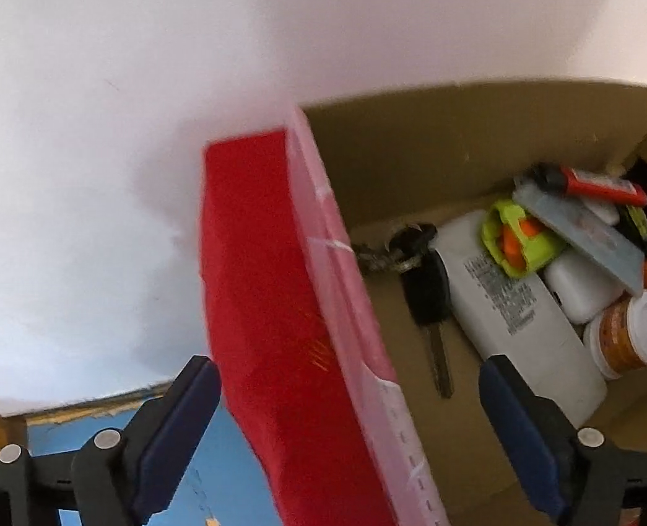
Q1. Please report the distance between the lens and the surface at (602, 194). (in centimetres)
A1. I'd estimate 19.9cm.

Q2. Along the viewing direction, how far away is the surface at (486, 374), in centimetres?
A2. Approximately 9.4cm.

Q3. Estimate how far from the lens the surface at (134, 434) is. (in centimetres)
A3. Its depth is about 6.9cm.

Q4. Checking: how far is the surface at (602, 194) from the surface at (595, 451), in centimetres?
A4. Somewhere around 21.1cm.

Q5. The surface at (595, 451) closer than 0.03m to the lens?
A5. No.

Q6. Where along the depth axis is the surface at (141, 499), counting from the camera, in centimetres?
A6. Somewhere near 5.5cm.

